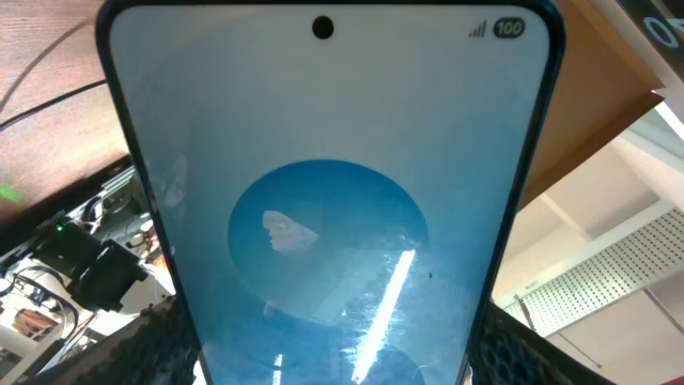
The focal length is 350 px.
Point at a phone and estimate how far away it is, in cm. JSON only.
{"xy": [331, 123], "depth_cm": 6.3}
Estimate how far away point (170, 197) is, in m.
0.07
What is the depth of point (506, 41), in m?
0.06
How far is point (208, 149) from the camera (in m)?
0.07
